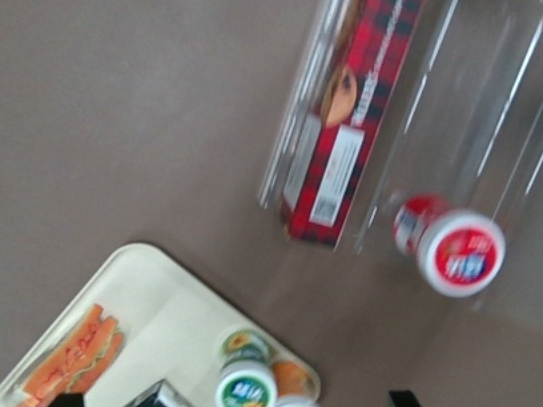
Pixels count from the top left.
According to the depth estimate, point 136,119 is forty-eight centimetres from the camera.
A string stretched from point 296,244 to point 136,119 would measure nineteen centimetres.
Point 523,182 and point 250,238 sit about twenty-eight centimetres from each other.
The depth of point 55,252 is fifty centimetres.
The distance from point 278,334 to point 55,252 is twenty-four centimetres.
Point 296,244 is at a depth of fifty-one centimetres.
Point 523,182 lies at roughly fifty-one centimetres from the camera.
